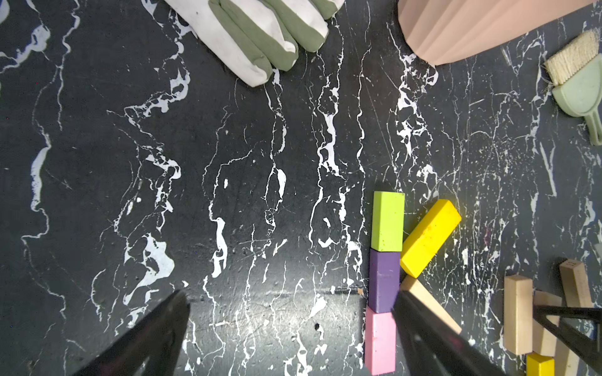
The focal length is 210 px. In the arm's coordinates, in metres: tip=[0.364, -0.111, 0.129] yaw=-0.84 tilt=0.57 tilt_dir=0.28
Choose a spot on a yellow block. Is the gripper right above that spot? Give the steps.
Yellow block: at (433, 230)
Spot straight below the gripper: (263, 243)
Gap right in the picture ≈ 0.193 m
Gap up in the picture ≈ 0.006 m
Picture right, in the arm's axes = (cos(yaw), sin(yaw)) = (cos(-0.84), sin(-0.84)) = (0.667, -0.745)
Picture up, in the arm's axes = (-sin(yaw), cos(yaw)) = (0.745, 0.667)
Move = gap right · picture right + gap up · picture up = 0.193 · (0.667, -0.745) + 0.006 · (0.745, 0.667) = (0.133, -0.140) m
New position = tip + move = (0.364, -0.111) + (0.133, -0.140) = (0.497, -0.251) m
Length of the move = √(0.133² + (-0.140)²) = 0.193 m
Lined up (within 0.02 m)? 0.193 ≥ 0.02, so no
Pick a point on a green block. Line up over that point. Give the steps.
Green block: at (389, 201)
Spot straight below the gripper: (263, 243)
Gap right in the picture ≈ 0.135 m
Gap up in the picture ≈ 0.038 m
Picture right, in the arm's axes = (cos(yaw), sin(yaw)) = (cos(-0.84), sin(-0.84)) = (0.667, -0.745)
Picture up, in the arm's axes = (-sin(yaw), cos(yaw)) = (0.745, 0.667)
Move = gap right · picture right + gap up · picture up = 0.135 · (0.667, -0.745) + 0.038 · (0.745, 0.667) = (0.118, -0.075) m
New position = tip + move = (0.364, -0.111) + (0.118, -0.075) = (0.482, -0.186) m
Length of the move = √(0.118² + (-0.075)²) = 0.140 m
Lined up before the move (within 0.02 m)? 0.140 ≥ 0.02, so no
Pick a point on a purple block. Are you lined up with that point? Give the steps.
Purple block: at (383, 285)
Spot straight below the gripper: (263, 243)
Gap right in the picture ≈ 0.126 m
Gap up in the picture ≈ -0.046 m
Picture right, in the arm's axes = (cos(yaw), sin(yaw)) = (cos(-0.84), sin(-0.84)) = (0.667, -0.745)
Picture up, in the arm's axes = (-sin(yaw), cos(yaw)) = (0.745, 0.667)
Move = gap right · picture right + gap up · picture up = 0.126 · (0.667, -0.745) + (-0.046) · (0.745, 0.667) = (0.050, -0.125) m
New position = tip + move = (0.364, -0.111) + (0.050, -0.125) = (0.414, -0.236) m
Length of the move = √(0.050² + (-0.125)²) = 0.135 m
Lined up (within 0.02 m)? 0.135 ≥ 0.02, so no
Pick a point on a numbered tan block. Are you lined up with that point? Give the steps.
Numbered tan block: at (517, 284)
Spot straight below the gripper: (263, 243)
Gap right in the picture ≈ 0.326 m
Gap up in the picture ≈ -0.065 m
Picture right, in the arm's axes = (cos(yaw), sin(yaw)) = (cos(-0.84), sin(-0.84)) = (0.667, -0.745)
Picture up, in the arm's axes = (-sin(yaw), cos(yaw)) = (0.745, 0.667)
Move = gap right · picture right + gap up · picture up = 0.326 · (0.667, -0.745) + (-0.065) · (0.745, 0.667) = (0.169, -0.286) m
New position = tip + move = (0.364, -0.111) + (0.169, -0.286) = (0.533, -0.397) m
Length of the move = √(0.169² + (-0.286)²) = 0.332 m
Lined up (within 0.02 m)? 0.332 ≥ 0.02, so no
